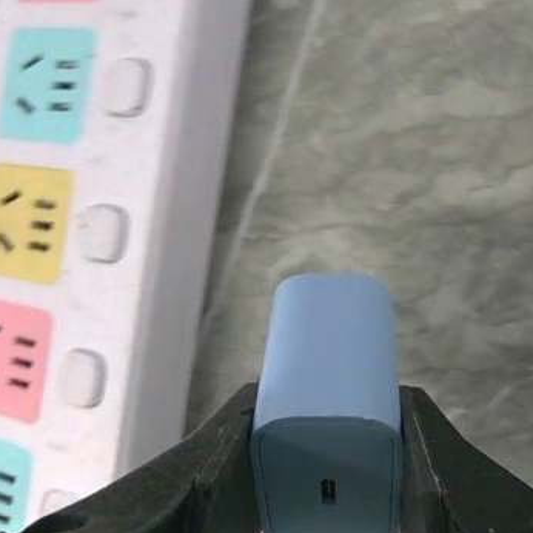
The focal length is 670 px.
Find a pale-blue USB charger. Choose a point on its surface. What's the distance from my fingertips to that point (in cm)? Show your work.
Where the fingertips would meet: at (337, 399), depth ≈ 14.9 cm
Pale-blue USB charger: at (325, 427), depth ≈ 11.3 cm
Ahead = object depth - fingertip depth = 11.3 - 14.9 = -3.6 cm
Right of the fingertips ≈ -0.1 cm
Down from the fingertips ≈ 0.0 cm
Total distance = √(ahead² + right² + down²) = √((-3.6)² + (-0.1)² + 0.0²) = 3.6 cm
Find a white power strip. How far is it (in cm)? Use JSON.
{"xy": [113, 65], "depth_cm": 18.9}
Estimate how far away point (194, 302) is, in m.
0.203
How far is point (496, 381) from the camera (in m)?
0.179
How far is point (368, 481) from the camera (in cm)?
12.0
